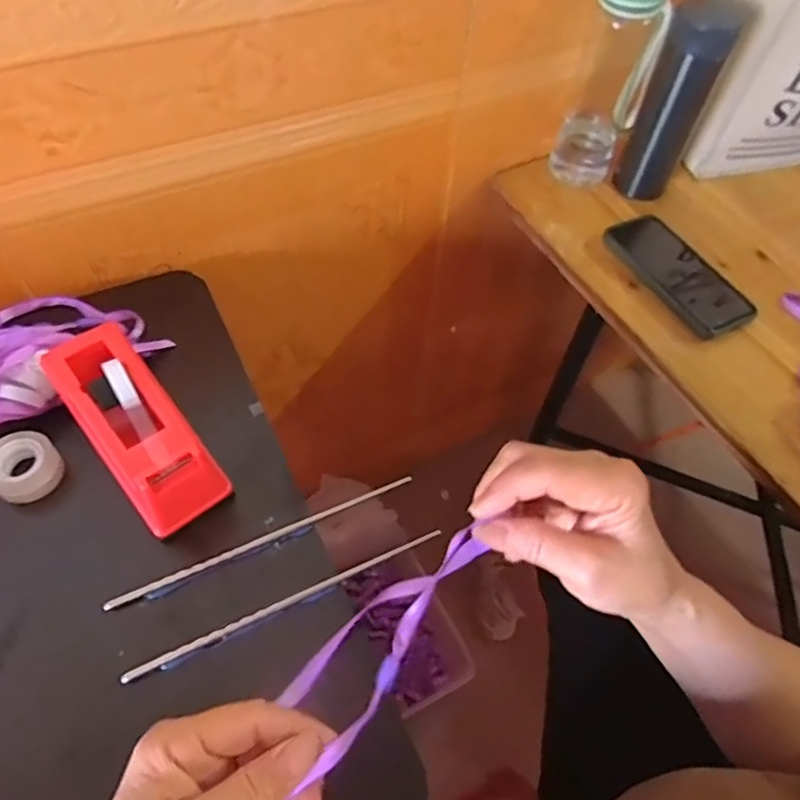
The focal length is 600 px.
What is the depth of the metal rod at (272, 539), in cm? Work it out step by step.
Edges: (103, 610), (410, 480)
Actual size: about 23.8 cm
Size in the image = sqrt((410 - 103)^2 + (610 - 480)^2) = 333 px
Depth = focal length * actual size / size in the image = 600 * 23.8 / 333 = 42.9 cm
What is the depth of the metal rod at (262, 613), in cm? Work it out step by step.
Edges: (119, 683), (441, 534)
Actual size: about 23.9 cm
Size in the image = sqrt((441 - 119)^2 + (683 - 534)^2) = 355 px
Depth = focal length * actual size / size in the image = 600 * 23.9 / 355 = 40.4 cm
